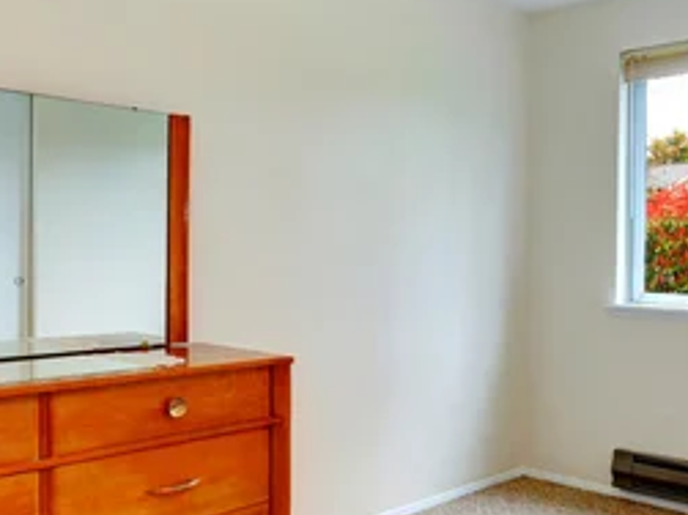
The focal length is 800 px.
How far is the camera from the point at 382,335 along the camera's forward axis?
10.6ft

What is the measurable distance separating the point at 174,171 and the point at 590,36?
2116 mm

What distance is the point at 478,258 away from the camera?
3631 millimetres

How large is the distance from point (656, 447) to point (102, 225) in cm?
245

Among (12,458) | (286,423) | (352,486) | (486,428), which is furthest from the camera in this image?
(486,428)

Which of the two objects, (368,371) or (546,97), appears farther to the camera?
(546,97)

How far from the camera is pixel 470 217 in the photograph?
3583 millimetres

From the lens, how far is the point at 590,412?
3.61 metres

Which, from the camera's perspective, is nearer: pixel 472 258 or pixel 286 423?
pixel 286 423

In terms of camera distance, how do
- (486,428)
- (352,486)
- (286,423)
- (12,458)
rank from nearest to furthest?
(12,458), (286,423), (352,486), (486,428)

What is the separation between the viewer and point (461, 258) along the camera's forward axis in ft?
11.7

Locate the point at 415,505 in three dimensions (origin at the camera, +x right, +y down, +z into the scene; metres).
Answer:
(0.31, 1.05, 3.34)

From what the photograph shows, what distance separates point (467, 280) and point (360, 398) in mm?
797

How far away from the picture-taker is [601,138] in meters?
3.58

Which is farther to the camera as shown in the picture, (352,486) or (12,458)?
(352,486)

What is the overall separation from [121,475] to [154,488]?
0.33ft

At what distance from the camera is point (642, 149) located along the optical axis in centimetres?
356

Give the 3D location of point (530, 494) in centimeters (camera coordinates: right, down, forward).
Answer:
(86, 108, 356)

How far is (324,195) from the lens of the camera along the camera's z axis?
9.88ft

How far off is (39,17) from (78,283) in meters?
0.75

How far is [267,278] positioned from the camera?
9.33 feet

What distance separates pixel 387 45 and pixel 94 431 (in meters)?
1.96

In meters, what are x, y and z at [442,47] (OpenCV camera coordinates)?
(0.44, -0.91, 3.45)
